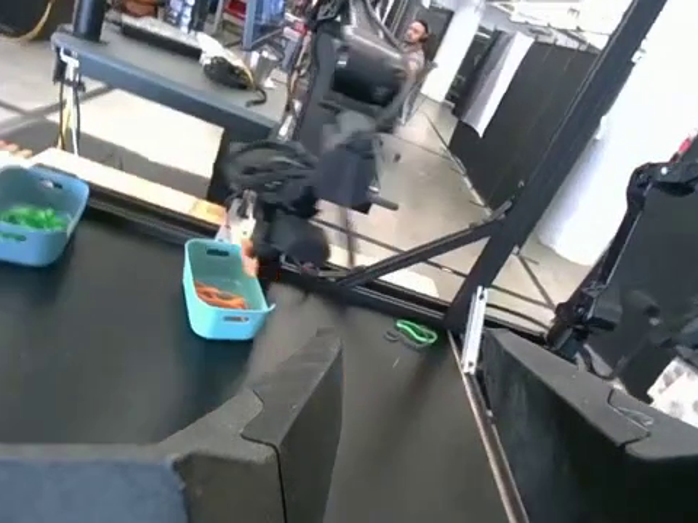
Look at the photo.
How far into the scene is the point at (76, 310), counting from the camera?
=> Somewhere near 54.9 cm.
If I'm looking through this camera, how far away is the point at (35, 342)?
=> About 49.4 cm.
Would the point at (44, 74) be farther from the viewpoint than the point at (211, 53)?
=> yes
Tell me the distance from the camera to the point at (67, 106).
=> The camera is 101.4 cm from the point at (67, 106).
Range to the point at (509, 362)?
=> That's 8.7 cm.
